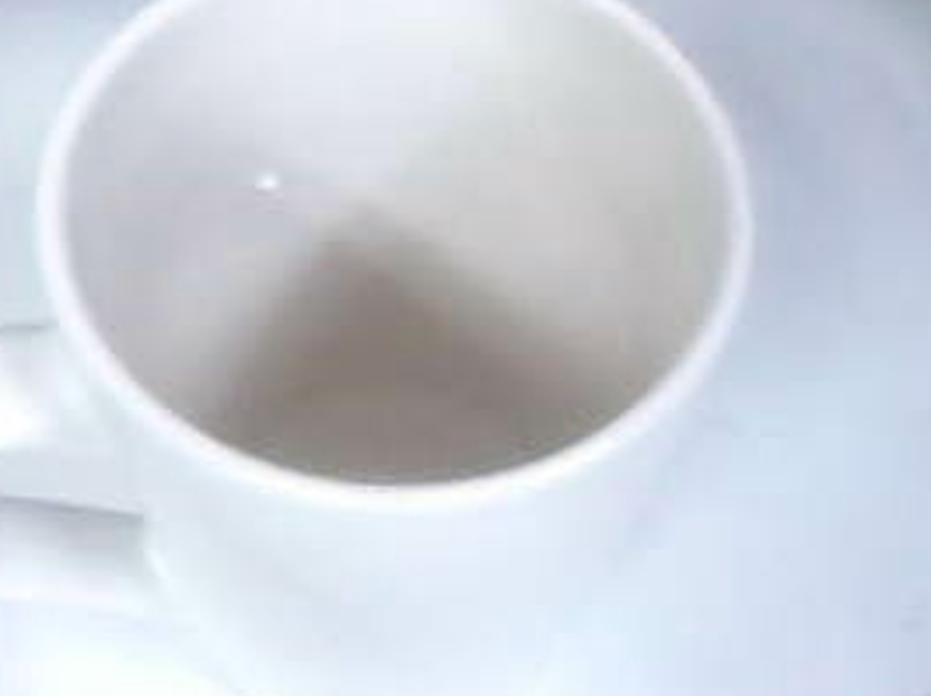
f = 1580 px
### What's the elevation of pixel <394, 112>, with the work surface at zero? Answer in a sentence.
Its height is 9.1 centimeters.

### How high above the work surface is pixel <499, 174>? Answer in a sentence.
Its height is 8.3 centimeters.

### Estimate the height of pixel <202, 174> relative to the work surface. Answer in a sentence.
It's 9.1 centimeters up.

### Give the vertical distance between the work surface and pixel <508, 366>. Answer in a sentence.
It's 3.7 centimeters up.

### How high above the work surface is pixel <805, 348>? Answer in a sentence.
Its height is 0.0 centimeters.

